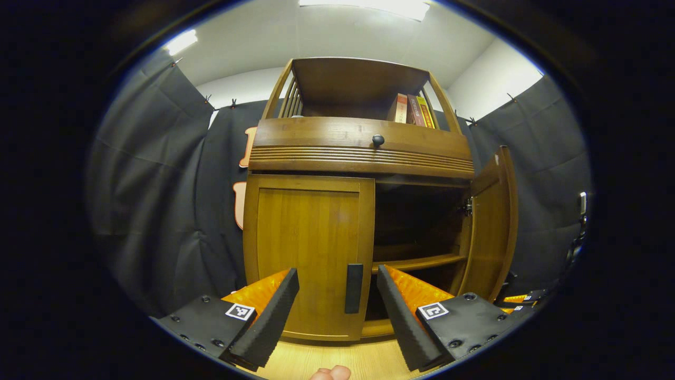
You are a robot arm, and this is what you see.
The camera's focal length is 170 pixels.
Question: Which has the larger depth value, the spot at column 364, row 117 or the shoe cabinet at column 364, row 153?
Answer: the spot at column 364, row 117

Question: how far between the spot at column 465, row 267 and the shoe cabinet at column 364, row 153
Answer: 431 mm

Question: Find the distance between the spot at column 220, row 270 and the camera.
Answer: 790 mm

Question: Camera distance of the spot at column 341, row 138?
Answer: 365 mm

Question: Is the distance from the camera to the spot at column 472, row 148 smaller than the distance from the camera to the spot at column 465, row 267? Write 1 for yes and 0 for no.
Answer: 0

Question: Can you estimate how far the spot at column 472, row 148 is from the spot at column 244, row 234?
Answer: 1509 mm

